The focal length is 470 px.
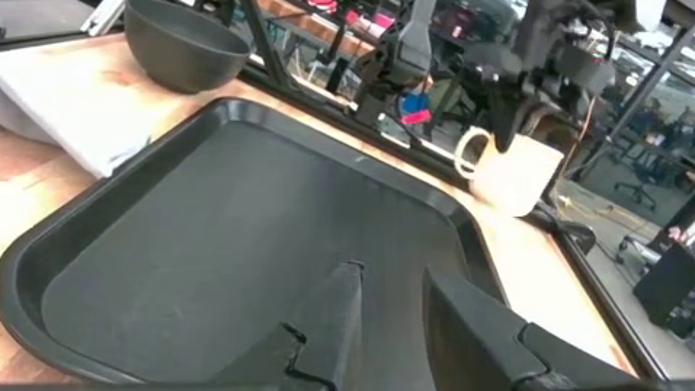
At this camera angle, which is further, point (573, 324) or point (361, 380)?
point (573, 324)

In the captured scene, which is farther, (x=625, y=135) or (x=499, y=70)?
(x=625, y=135)

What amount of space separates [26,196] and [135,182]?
0.230 ft

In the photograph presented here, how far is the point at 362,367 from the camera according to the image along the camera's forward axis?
315 mm

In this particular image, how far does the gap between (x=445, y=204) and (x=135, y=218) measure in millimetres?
403

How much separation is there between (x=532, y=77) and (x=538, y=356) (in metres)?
0.48

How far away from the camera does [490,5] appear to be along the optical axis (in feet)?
13.51

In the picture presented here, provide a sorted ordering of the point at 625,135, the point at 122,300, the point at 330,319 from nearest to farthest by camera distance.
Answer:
the point at 330,319, the point at 122,300, the point at 625,135

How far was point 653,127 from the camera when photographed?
388.3 centimetres

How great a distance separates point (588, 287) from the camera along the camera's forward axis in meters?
0.63

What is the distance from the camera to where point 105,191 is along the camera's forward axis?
320mm

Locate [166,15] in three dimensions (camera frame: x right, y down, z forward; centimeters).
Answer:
(-22.3, -22.2, 59.1)

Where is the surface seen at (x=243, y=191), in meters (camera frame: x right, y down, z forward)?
(-0.096, -0.004, 0.443)

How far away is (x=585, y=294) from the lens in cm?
61.2

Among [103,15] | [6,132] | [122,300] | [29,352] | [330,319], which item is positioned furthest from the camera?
[103,15]

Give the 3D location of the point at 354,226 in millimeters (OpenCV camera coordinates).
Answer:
(7, 31, 481)

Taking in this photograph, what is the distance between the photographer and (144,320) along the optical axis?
269 millimetres

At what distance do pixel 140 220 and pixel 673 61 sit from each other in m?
4.59

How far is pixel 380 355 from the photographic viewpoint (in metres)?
0.33

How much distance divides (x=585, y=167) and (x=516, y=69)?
4.16 metres

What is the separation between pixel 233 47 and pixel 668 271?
3.31 metres

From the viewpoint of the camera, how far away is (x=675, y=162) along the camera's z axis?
3.84 metres
